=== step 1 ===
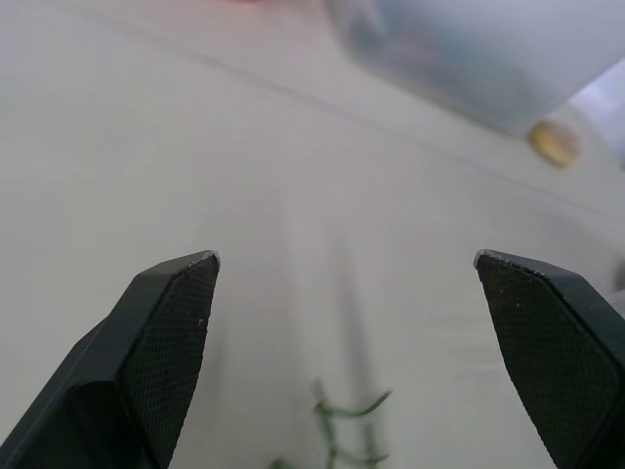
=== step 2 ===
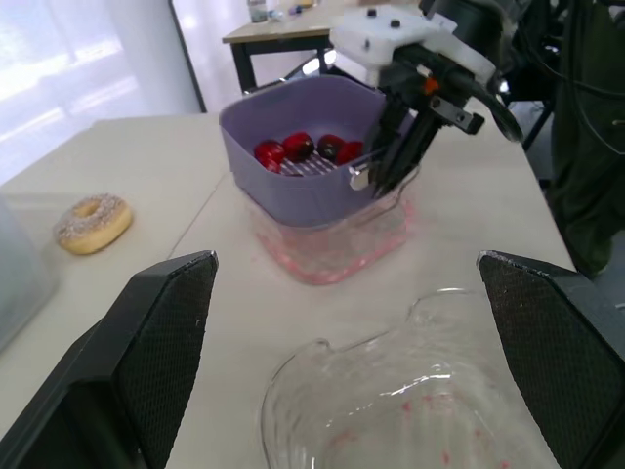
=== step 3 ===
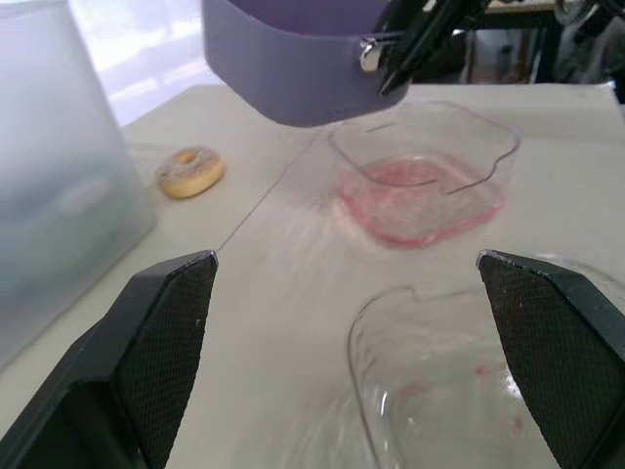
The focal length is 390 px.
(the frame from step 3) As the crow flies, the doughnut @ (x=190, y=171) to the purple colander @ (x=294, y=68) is 26.4 centimeters.
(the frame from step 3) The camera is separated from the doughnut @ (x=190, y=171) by 46.1 centimeters.
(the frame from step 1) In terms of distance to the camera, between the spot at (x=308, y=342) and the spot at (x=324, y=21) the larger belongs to the spot at (x=324, y=21).
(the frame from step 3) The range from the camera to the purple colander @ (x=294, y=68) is 23.7 centimeters.
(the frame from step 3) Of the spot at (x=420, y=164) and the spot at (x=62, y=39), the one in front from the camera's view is the spot at (x=62, y=39).
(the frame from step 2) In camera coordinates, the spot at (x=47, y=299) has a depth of 37.9 centimeters.
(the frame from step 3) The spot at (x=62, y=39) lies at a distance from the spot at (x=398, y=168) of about 34.0 centimeters.
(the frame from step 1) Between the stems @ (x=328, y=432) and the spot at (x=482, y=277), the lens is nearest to the spot at (x=482, y=277).
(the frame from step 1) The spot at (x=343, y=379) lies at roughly 19.3 centimeters from the camera.
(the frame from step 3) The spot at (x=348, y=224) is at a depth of 38.6 centimeters.
